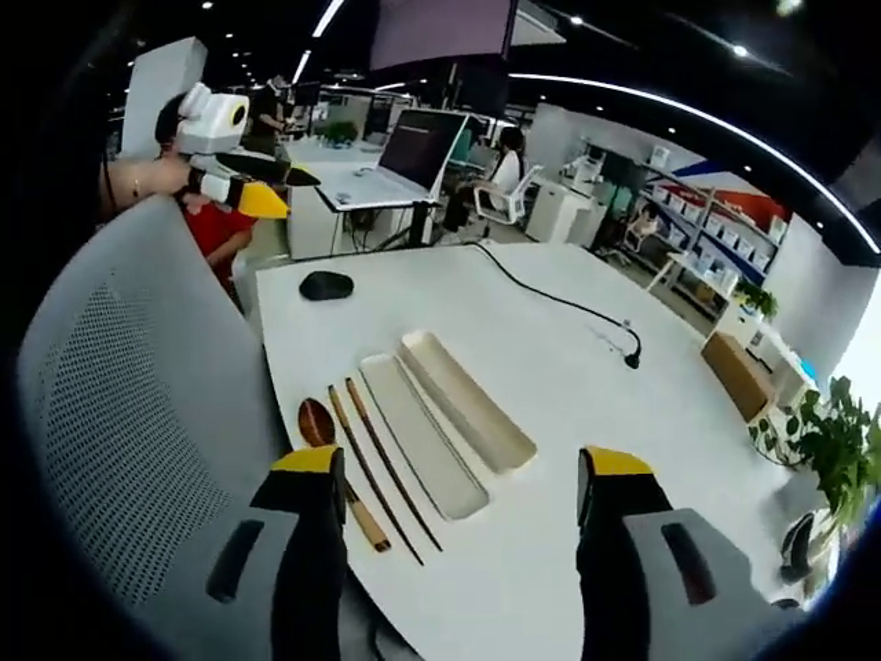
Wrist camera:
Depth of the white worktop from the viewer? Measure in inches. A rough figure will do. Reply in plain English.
Roughly 19 inches.
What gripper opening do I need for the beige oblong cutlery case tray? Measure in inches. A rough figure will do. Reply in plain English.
Just about 2 inches.
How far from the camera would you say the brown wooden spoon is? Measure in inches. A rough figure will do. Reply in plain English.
Approximately 11 inches.
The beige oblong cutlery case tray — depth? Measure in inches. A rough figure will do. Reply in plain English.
Approximately 15 inches.
